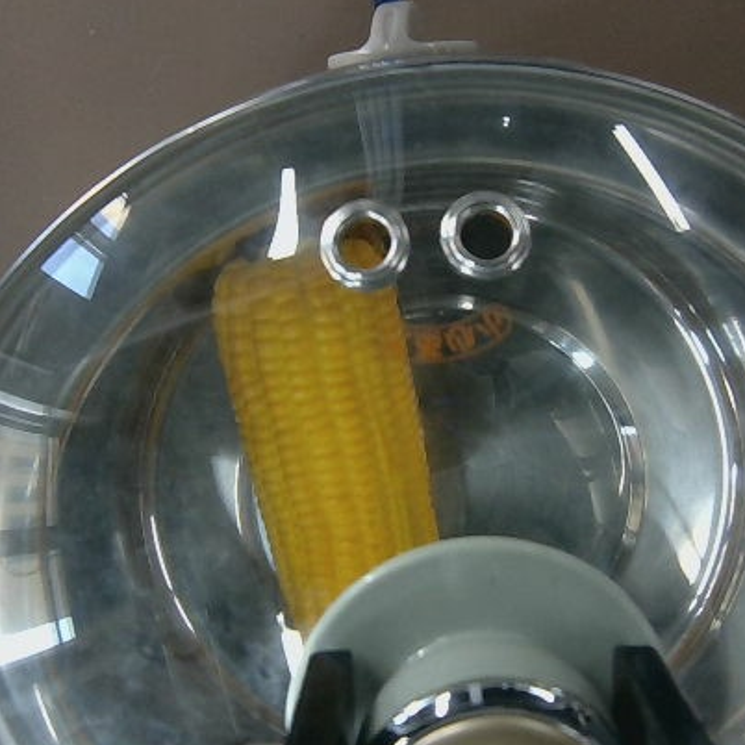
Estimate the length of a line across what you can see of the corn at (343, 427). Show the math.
Real span: about 4.8 cm
Edges: (248, 451), (417, 409)
Span in pixels = sqrt((417 - 248)^2 + (451 - 409)^2) = 174 px
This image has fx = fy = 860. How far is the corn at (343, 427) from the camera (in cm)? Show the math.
Depth = focal length * real span / span in pixels = 860 * 4.8 / 174 = 23.7 cm
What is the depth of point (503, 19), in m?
0.297
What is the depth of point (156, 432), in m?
0.239
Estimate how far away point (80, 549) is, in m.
0.225
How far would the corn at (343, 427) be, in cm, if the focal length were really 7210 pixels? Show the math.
Depth = focal length * real span / span in pixels = 7210 * 4.8 / 174 = 198.9 cm
